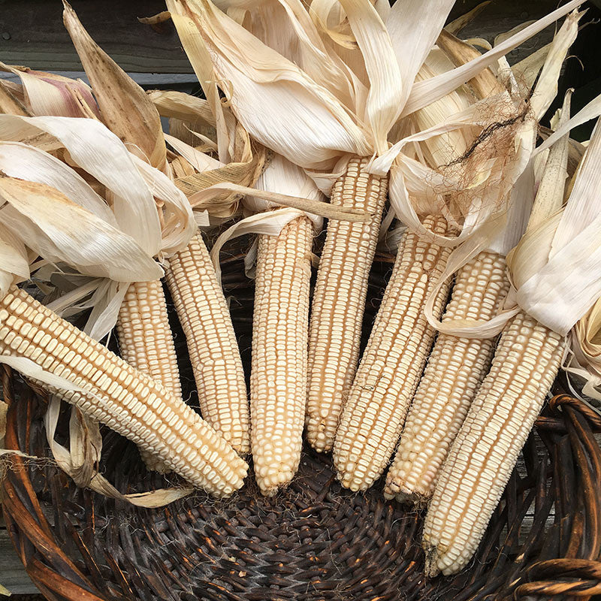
Prompt: Guess how far the corn husk at (270, 210) is from the lens. [mm] Format: JSON
Response: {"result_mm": 676}

Prompt: Guess how far the corn cob at (340, 303) is from the lens. [mm] Format: JSON
Response: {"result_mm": 664}

Prompt: Guess how far the shriveled husk leaf at (285, 201) is from the lens. [mm] Format: JSON
Response: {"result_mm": 621}

Prompt: Guess how far the spot at (406, 339) is from the lens. [mm] Format: JSON
Response: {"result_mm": 647}

Prompt: Guess how far the spot at (313, 472) is from the lens. [mm] Format: JSON
Response: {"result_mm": 684}

